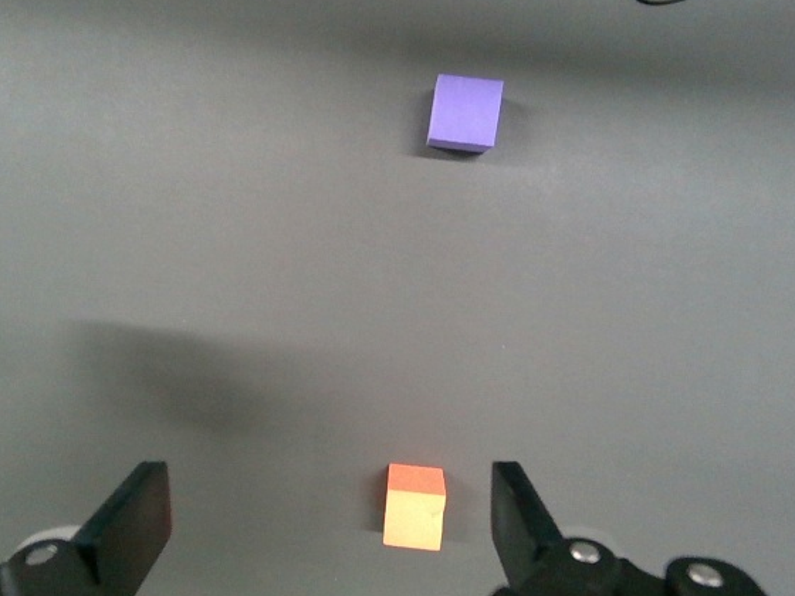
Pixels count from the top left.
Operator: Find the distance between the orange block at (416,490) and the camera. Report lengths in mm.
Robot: 570 mm
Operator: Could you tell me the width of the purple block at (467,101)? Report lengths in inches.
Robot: 2.4 in
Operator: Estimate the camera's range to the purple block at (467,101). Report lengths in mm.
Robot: 509 mm
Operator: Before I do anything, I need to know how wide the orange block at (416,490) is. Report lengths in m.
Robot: 0.058 m
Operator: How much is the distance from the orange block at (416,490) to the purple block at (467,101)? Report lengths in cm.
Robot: 39.1 cm
